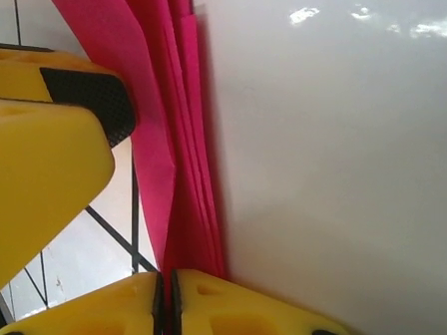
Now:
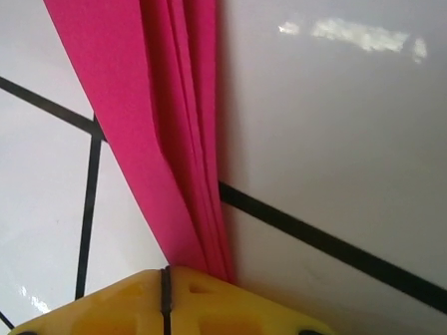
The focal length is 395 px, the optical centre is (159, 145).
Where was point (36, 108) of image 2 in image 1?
[96, 222]
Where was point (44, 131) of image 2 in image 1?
[103, 241]
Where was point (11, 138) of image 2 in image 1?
[83, 238]
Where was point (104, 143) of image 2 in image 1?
[140, 265]
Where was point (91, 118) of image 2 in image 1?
[130, 243]
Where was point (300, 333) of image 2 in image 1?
on the gripper
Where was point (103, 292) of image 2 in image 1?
on the gripper
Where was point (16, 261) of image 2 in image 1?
out of view
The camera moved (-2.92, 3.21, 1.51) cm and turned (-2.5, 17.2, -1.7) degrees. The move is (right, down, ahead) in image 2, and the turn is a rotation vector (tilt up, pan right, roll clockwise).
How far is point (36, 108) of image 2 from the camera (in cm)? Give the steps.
Match in image 1: (96, 222)
Lens distortion: small
With the camera's turn undone = (96, 222) rotated by (2.5, -17.2, 1.7) degrees = (-37, 207)
Shift in y = 207 − 108 = 99 px
Pixels from centre = 207 − 145 = 62 px
Depth = (focal length × move down − pixels from centre × move ahead) / shift = (395 × 3.21 − 62 × 1.51) / 99 = (1267.95 − 93.62) / 99 = 1174.33 / 99 = 11.9 cm
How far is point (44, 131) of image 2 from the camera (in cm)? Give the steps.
Match in image 1: (103, 241)
Lens distortion: small
With the camera's turn undone = (103, 241) rotated by (2.5, -17.2, 1.7) degrees = (-29, 227)
Shift in y = 227 − 131 = 96 px
Pixels from centre = 227 − 145 = 82 px
Depth = (focal length × move down − pixels from centre × move ahead) / shift = (395 × 3.21 − 82 × 1.51) / 96 = (1267.95 − 123.82) / 96 = 1144.13 / 96 = 11.9 cm
